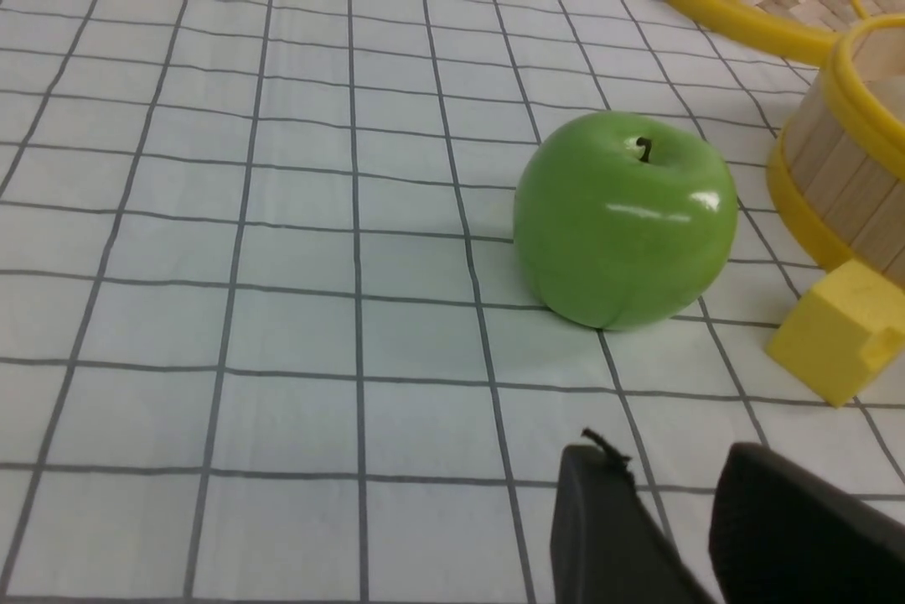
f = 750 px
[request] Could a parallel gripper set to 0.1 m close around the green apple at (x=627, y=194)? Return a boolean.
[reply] True
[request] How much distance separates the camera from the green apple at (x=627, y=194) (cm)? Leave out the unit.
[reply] 25.0
